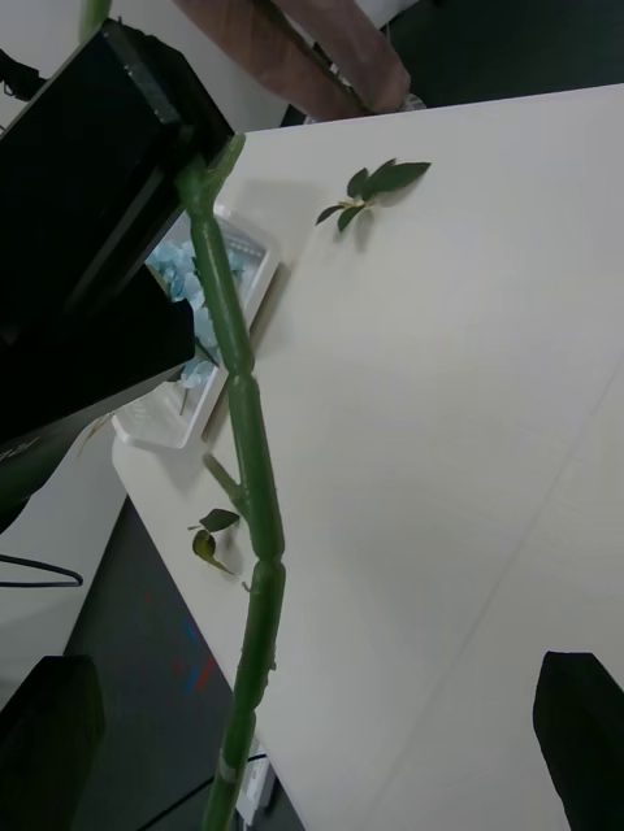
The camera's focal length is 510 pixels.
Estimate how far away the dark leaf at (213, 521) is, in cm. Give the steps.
Real size ~ 4.2 cm
Edges: (203, 526), (231, 513)
Apparent size = sqrt((231 - 203)**2 + (526 - 513)**2) = 31 px
Distance from the camera = focal length * real size / apparent size = 510 * 4.2 / 31 = 69.1 cm
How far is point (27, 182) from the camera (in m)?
0.101
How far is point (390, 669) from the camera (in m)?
0.458
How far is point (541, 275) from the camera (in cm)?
43.7
